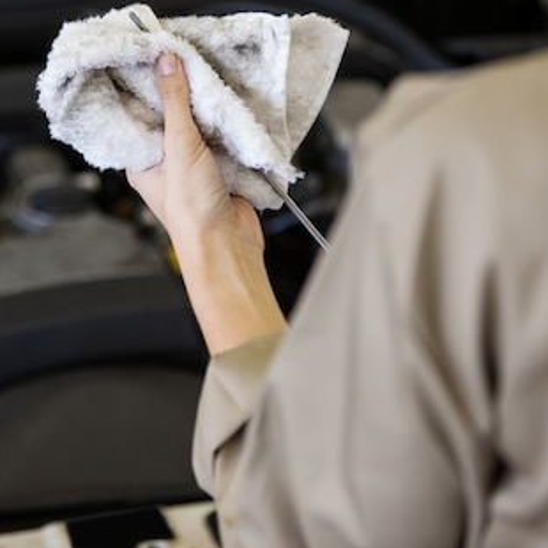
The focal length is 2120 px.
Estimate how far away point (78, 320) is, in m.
2.097
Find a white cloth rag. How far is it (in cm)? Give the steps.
Pixel: (221, 75)
Opposite edges: (38, 89), (327, 89)
Span in pixels = 327 - 38 = 289 px
Physical span ≈ 20.4 cm
Distance = focal length * physical span / span in pixels = 2120 * 20.4 / 289 = 149.6 cm
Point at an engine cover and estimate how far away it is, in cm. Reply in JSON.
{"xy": [16, 308], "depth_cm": 211.8}
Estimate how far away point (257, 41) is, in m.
1.503
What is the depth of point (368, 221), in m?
1.165
